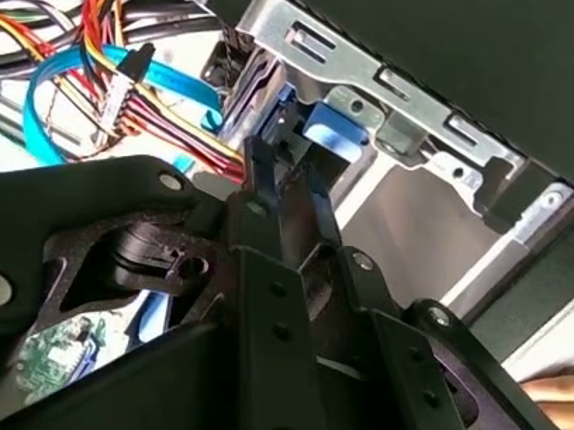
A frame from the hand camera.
- So how far away from us is pixel (162,219) in this picture?
- Looks like 10.4 cm.
- So how far away from us is pixel (504,253) in this picture?
- Looks like 16.5 cm.
- So how far away from us is pixel (80,250) in this picture?
- Looks like 9.0 cm.
- So how far away from us is pixel (227,173) in this picture?
- Looks like 16.3 cm.
- So how far away from us is pixel (410,18) in this picture?
- Looks like 12.9 cm.
